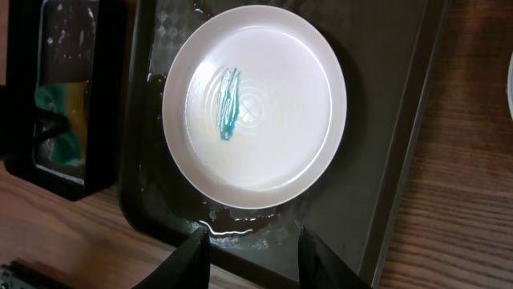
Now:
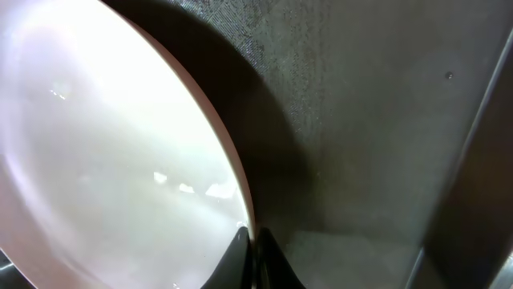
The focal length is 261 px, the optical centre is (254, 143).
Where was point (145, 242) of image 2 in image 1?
[254, 151]
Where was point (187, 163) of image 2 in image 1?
[293, 101]
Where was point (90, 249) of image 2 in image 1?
[213, 161]
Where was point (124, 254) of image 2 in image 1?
[237, 161]
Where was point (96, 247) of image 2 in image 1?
[218, 160]
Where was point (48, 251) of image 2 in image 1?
[185, 163]
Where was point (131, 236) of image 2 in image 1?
[246, 148]
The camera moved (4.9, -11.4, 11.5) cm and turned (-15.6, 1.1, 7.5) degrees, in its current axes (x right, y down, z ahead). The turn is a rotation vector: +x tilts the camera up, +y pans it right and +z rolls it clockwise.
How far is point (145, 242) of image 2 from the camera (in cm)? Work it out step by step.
In image 1: (254, 151)
Lens distortion: small
Corrected for the turn = (254, 151) rotated by (15.6, -1.1, -7.5) degrees = (245, 79)
Shift in y = 79 - 242 = -163 px
Pixels from centre = 79 - 143 = -64 px
Depth = (focal length * move down - pixels from centre * move ahead) / shift = (261 * (-11.4) - (-64) * 11.5) / (-163) = (-2975.4 - (-736)) / (-163) = -2239.4 / (-163) = 13.7 cm
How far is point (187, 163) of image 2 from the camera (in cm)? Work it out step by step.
In image 1: (293, 101)
Lens distortion: small
Corrected for the turn = (293, 101) rotated by (15.6, -1.1, -7.5) degrees = (280, 18)
Shift in y = 18 - 163 = -145 px
Pixels from centre = 18 - 143 = -125 px
Depth = (focal length * move down - pixels from centre * move ahead) / shift = (261 * (-11.4) - (-125) * 11.5) / (-145) = (-2975.4 - (-1437.5)) / (-145) = -1537.9 / (-145) = 10.6 cm
